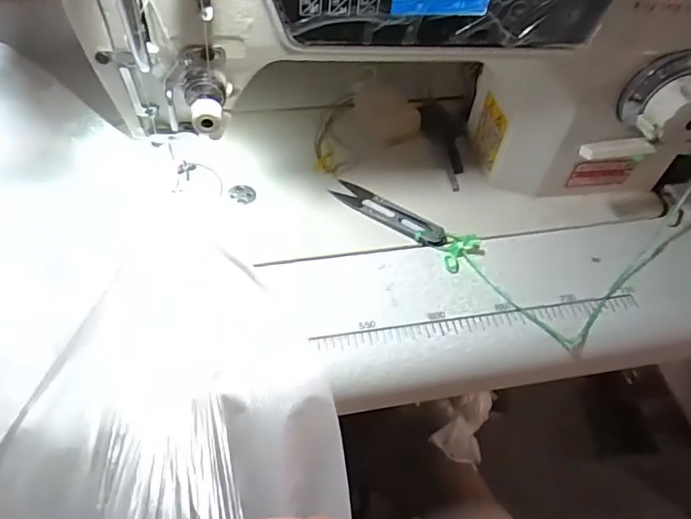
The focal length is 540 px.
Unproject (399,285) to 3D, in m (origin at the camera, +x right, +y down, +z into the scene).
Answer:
(0.039, 0.018, 0.389)

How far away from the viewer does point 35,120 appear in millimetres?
376

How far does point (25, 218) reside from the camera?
346 mm

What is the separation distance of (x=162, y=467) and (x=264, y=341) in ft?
0.31

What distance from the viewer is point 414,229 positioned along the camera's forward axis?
415mm

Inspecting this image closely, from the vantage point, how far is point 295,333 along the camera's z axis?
14.17 inches

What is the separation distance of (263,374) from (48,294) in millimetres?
139

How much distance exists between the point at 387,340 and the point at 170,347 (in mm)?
141

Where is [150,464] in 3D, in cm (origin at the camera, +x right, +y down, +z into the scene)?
(-10.7, 11.3, 29.7)

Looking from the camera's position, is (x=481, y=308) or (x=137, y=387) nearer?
(x=137, y=387)

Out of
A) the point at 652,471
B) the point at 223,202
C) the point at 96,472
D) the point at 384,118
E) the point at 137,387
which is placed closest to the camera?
the point at 96,472

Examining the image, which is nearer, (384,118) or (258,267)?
(258,267)

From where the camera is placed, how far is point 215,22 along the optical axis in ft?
0.97

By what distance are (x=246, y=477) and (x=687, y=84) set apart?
0.38 metres

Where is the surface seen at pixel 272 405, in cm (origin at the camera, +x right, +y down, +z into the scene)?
(-4.5, 9.1, 33.6)

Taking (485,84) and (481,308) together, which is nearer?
(481,308)

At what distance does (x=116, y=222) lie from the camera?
1.244 feet

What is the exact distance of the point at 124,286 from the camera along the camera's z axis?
13.79 inches

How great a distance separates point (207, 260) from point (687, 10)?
0.35m

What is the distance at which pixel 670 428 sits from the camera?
2.805ft

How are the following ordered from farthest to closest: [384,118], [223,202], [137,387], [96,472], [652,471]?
1. [652,471]
2. [384,118]
3. [223,202]
4. [137,387]
5. [96,472]

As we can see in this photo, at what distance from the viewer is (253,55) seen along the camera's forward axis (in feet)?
1.04

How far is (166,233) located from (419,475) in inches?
12.39
